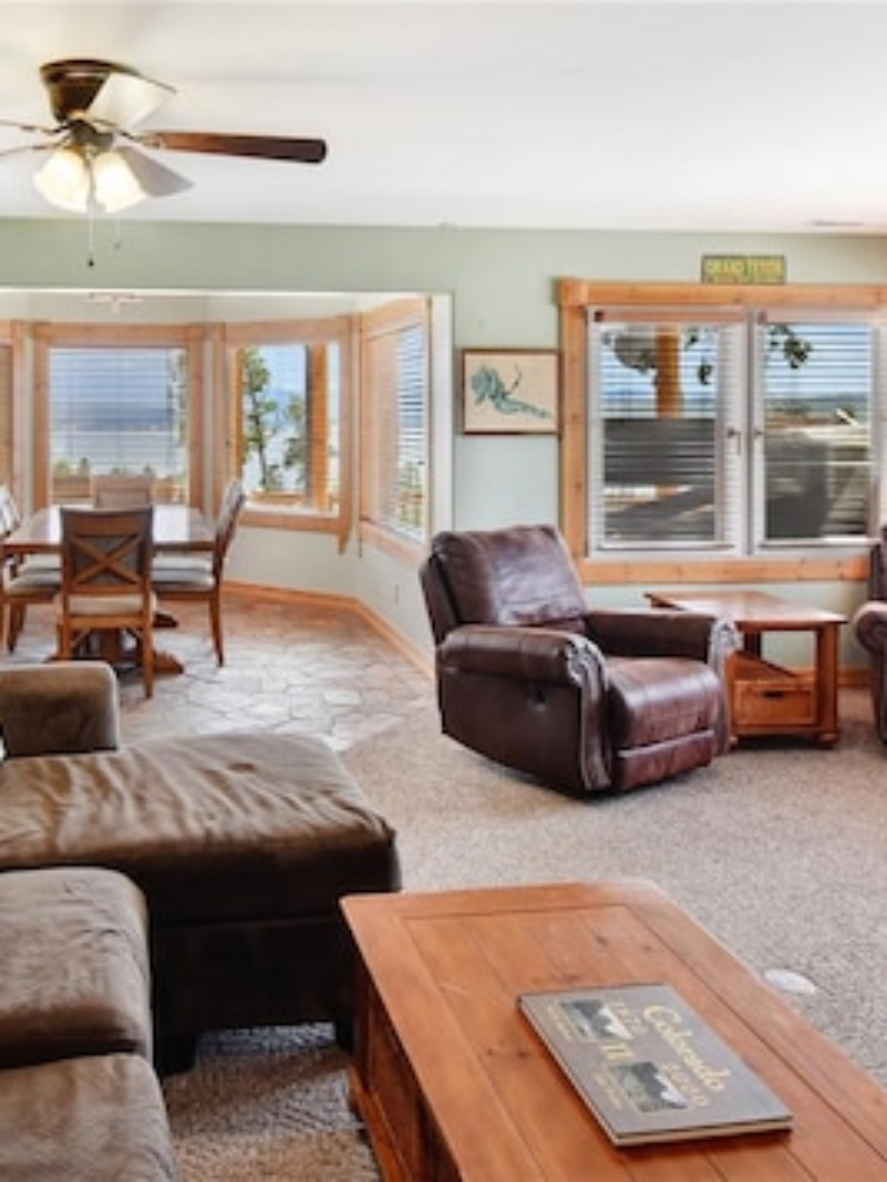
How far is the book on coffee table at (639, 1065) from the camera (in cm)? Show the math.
Opposite edges: (518, 1000), (792, 1124)
True size ≈ 42.2 cm
Size in the image = √((792 - 518)² + (1124 - 1000)²) = 301 px
Focal length ≈ 1200 px
Depth = focal length · true size / size in the image = 1200 · 42.2 / 301 = 168.2 cm
